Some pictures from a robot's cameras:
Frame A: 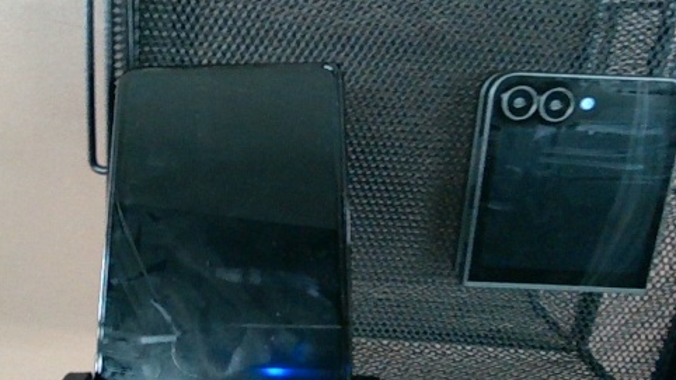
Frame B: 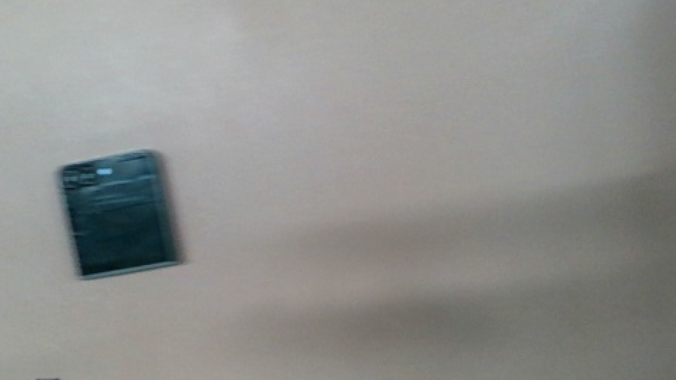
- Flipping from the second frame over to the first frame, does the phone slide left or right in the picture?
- Right
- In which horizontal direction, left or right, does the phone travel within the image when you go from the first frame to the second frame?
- Left
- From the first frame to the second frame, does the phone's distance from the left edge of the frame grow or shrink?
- Shrink
